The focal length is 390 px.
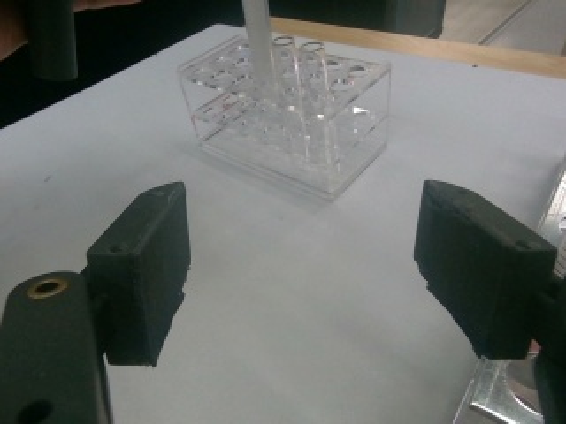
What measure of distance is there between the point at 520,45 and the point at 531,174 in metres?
2.132

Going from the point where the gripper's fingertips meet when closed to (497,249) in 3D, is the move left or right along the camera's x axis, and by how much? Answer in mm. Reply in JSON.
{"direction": "right", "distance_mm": 34}

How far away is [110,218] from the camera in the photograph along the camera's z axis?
304 mm

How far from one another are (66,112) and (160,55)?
0.166m

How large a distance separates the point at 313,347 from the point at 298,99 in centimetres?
15.8

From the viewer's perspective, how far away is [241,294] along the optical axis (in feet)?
0.778

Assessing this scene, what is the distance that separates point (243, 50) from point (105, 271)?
0.307 m

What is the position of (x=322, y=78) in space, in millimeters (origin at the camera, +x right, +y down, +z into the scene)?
(28, -95, 273)

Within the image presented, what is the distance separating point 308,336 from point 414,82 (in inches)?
11.85

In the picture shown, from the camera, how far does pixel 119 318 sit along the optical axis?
7.2 centimetres

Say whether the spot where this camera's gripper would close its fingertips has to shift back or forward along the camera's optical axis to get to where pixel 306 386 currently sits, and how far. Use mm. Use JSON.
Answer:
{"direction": "forward", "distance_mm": 80}

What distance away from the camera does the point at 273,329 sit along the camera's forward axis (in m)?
0.217

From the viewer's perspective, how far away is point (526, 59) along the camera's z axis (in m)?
0.445

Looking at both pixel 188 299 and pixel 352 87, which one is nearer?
pixel 188 299

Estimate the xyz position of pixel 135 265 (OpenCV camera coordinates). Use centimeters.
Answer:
(-2.7, 1.0, 7.0)

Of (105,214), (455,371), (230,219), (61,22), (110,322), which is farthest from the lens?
(105,214)

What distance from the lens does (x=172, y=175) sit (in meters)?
0.335

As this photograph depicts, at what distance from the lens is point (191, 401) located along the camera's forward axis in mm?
193

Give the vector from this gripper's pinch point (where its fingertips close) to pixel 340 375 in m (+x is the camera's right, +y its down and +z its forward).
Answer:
(0.022, 0.076, 0.082)

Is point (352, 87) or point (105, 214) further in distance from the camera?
point (105, 214)

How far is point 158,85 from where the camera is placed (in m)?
0.477

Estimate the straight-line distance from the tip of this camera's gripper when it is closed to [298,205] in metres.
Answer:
0.176

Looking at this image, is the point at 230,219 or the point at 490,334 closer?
the point at 490,334

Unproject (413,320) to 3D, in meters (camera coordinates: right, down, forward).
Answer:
(0.071, 0.059, 0.211)

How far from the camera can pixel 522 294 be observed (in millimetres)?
73

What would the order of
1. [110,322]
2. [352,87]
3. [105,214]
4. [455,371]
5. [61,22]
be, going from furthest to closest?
[105,214], [352,87], [61,22], [455,371], [110,322]

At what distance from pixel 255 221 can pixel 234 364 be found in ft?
0.351
